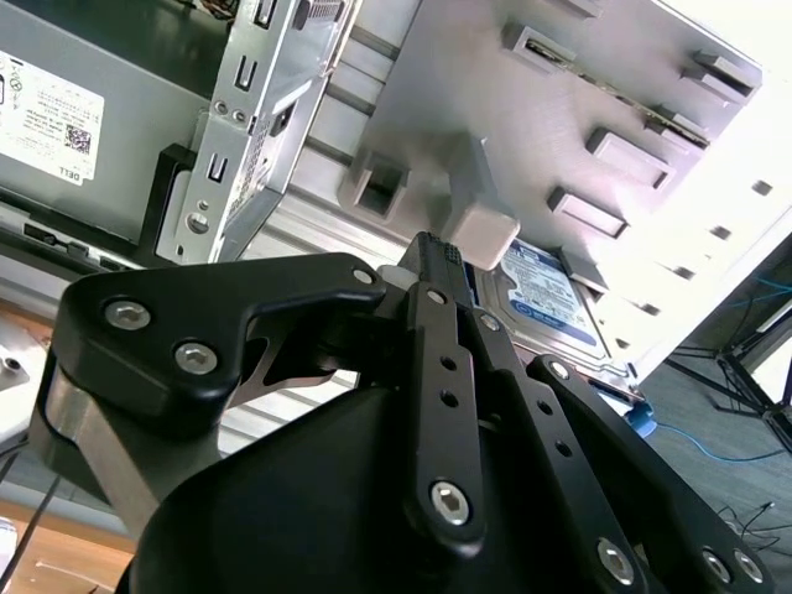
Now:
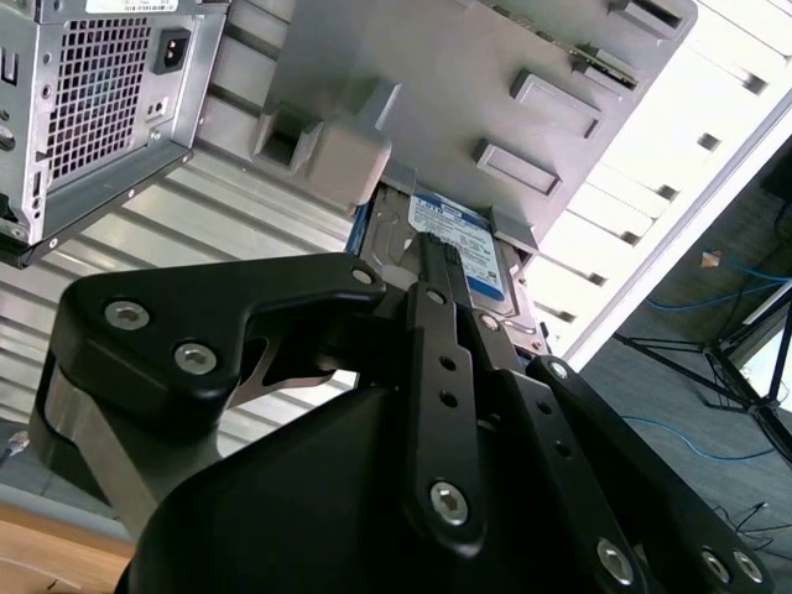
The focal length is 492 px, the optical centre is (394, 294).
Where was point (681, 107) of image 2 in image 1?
[741, 159]
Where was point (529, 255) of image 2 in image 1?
[600, 294]
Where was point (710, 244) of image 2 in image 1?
hidden
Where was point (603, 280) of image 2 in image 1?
[657, 311]
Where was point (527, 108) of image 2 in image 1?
[602, 161]
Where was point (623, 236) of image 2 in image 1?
[678, 272]
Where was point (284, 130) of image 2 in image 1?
[379, 182]
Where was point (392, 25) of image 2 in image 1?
[482, 87]
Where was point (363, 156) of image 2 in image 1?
[497, 231]
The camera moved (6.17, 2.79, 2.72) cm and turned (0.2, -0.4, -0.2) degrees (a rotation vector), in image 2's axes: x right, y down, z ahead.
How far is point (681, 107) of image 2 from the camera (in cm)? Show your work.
Same point in image 1: (741, 159)
Lens distortion: small
Corrected for the turn = (741, 159) rotated by (-0.2, 0.4, 0.2) degrees = (746, 161)
Shift in x = 746 - 681 = 65 px
Pixels from centre = 746 - 394 = 352 px
Depth = (focal length · move right - pixels from centre · move ahead) / shift = (492 · 6.17 - 352 · 2.72) / 65 = (3035.64 - 957.44) / 65 = 2078.2 / 65 = 32.0 cm
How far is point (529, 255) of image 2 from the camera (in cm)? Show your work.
Same point in image 1: (600, 294)
Lens distortion: small
Corrected for the turn = (600, 294) rotated by (-0.2, 0.4, 0.2) degrees = (604, 296)
Shift in x = 604 - 529 = 75 px
Pixels from centre = 604 - 394 = 210 px
Depth = (focal length · move right - pixels from centre · move ahead) / shift = (492 · 6.17 - 210 · 2.72) / 75 = (3035.64 - 571.2) / 75 = 2464.44 / 75 = 32.9 cm
